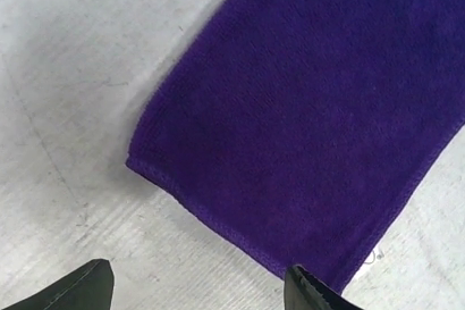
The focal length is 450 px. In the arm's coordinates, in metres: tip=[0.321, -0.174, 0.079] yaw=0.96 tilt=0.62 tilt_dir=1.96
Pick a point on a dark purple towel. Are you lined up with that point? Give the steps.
Dark purple towel: at (297, 125)
Going straight down, the gripper lands at: (151, 208)
Error right in the image ≈ 0.072 m
Error up in the image ≈ 0.035 m
Image right, in the arm's axes = (cos(yaw), sin(yaw)) = (cos(0.96), sin(0.96)) = (0.574, 0.819)
Image up, in the arm's axes = (-sin(yaw), cos(yaw)) = (-0.819, 0.574)
Move = error right × image right + error up × image up = 0.072 × (0.574, 0.819) + 0.035 × (-0.819, 0.574) = (0.013, 0.079) m
New position = tip + move = (0.321, -0.174) + (0.013, 0.079) = (0.334, -0.095) m
Distance to move = √(0.013² + 0.079²) = 0.080 m
Lined up (within 0.02 m)? 0.080 ≥ 0.02, so no
